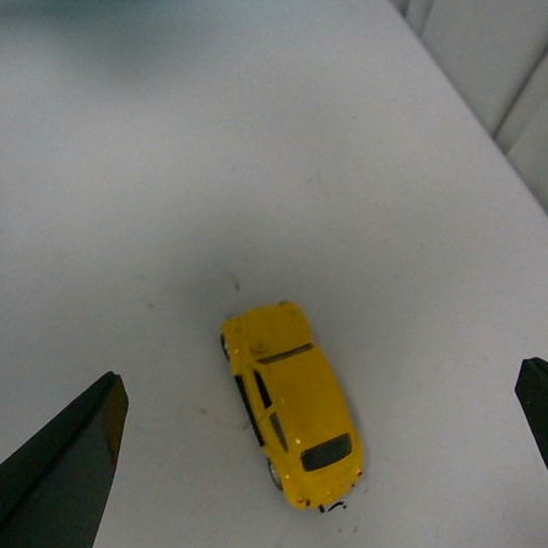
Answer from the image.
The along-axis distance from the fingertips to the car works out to 88 mm.
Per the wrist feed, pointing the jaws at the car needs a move down.
